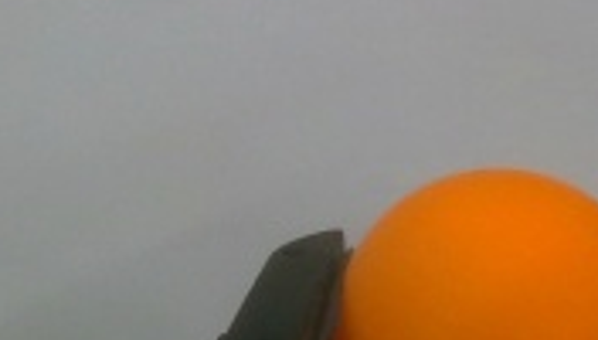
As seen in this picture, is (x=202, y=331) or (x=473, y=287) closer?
(x=473, y=287)

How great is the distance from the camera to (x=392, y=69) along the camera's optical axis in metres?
0.282

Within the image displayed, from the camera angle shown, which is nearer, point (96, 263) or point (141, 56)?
point (96, 263)

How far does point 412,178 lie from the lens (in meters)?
0.250

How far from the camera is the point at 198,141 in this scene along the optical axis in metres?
0.251

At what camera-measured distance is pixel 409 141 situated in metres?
0.260

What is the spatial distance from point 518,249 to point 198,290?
0.538 ft

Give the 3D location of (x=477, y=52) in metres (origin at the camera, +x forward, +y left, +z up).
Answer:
(0.294, -0.072, 0.047)

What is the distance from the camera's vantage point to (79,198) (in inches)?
9.18

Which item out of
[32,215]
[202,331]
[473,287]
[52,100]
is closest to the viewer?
[473,287]

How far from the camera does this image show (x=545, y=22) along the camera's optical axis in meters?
0.312

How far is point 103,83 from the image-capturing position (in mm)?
263

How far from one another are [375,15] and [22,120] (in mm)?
136

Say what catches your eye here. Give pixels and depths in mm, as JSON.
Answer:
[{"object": "orange ball", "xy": [497, 338], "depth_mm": 59}]

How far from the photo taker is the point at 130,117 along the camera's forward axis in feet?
0.837

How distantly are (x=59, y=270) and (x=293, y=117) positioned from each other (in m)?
0.092

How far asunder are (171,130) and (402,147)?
3.06 inches

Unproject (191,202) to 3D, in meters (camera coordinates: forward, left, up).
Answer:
(0.236, 0.032, -0.011)
